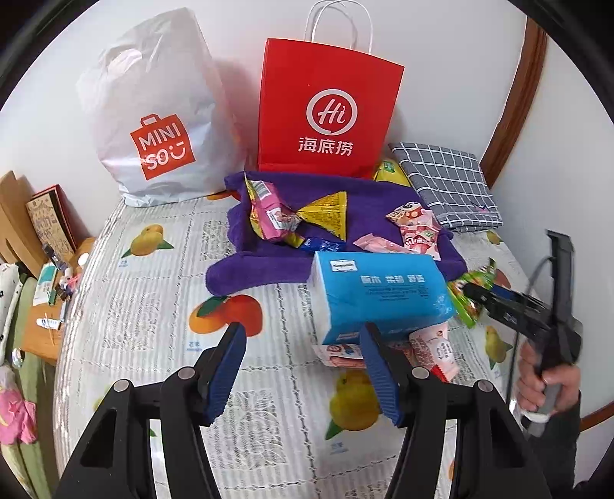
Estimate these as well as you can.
Q1. Let me know the depth of point (432, 285). [centimetres]
A1. 23.4 centimetres

Q2. Is the pink pack seen at (274, 218) less than 40 centimetres away from where the picture was taken?
A2. yes

Q3. Give the pixel coordinates of a yellow triangle pack.
A3. (326, 213)

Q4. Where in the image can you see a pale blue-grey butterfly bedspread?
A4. pale blue-grey butterfly bedspread not found

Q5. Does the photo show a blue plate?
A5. no

Q6. Camera-wise, the white Miniso bag or point (302, 448), which is closer?
A6. point (302, 448)

